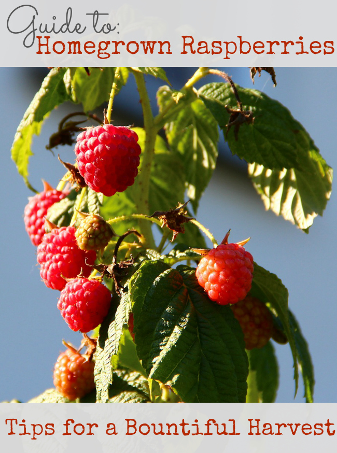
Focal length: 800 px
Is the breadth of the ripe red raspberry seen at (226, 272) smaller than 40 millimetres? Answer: Yes
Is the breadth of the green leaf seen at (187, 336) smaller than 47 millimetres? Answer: Yes
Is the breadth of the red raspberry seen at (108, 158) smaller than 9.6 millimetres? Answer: No
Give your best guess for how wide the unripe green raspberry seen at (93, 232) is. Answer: 11 millimetres
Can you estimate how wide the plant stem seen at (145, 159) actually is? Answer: 3 millimetres
